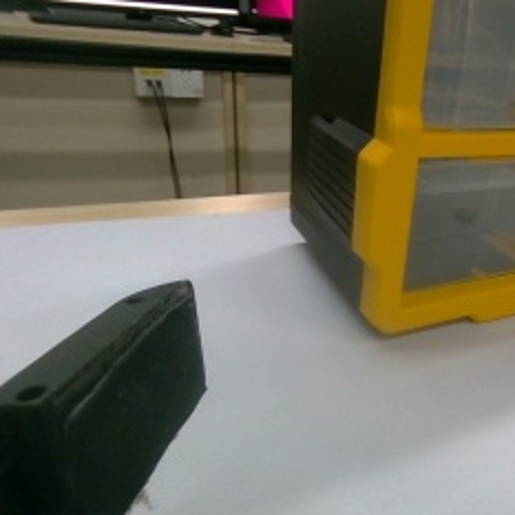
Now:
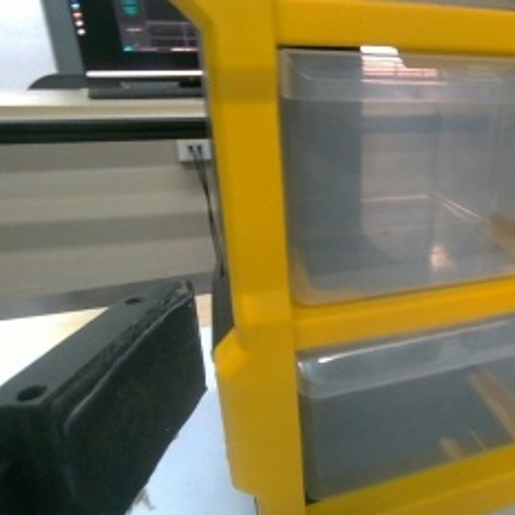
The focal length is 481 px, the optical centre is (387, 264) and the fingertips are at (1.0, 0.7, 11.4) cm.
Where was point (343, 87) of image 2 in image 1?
out of view
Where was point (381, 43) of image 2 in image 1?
out of view
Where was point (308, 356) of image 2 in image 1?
[423, 163]
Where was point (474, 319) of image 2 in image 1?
out of view
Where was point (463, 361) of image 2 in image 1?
[509, 183]
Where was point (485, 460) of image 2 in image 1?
[504, 279]
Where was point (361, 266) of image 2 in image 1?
[455, 106]
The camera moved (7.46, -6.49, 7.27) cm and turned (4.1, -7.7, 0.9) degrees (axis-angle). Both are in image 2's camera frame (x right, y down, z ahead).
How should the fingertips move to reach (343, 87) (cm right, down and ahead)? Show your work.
In image 1: out of view, so can't triangulate
Estimated depth ≈ 13.1 cm
Right of the camera = (x - centre x) * depth / focal length = (343 - 387) * 13.1 / 481 = -1.2 cm
Down from the camera = (y - centre y) * depth / focal length = (87 - 264) * 13.1 / 481 = -4.8 cm
From the fingertips = (right, down, depth) - fingertips = (-1.2, -4.8, 13.1) - (1.0, 0.7, 11.4) = (-2.2, -5.5, 1.7) cm
If I closed now, would that point be between the fingertips? no
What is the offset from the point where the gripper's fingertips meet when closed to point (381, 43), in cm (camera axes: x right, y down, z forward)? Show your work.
In image 1: out of view, so can't triangulate
Estimated depth ≈ 13.6 cm
Right of the camera = (x - centre x) * depth / focal length = (381 - 387) * 13.6 / 481 = -0.2 cm
Down from the camera = (y - centre y) * depth / focal length = (43 - 264) * 13.6 / 481 = -6.2 cm
From the fingertips = (right, down, depth) - fingertips = (-0.2, -6.2, 13.6) - (1.0, 0.7, 11.4) = (-1.2, -6.9, 2.2) cm
If I closed now, would that point be between the fingertips? no
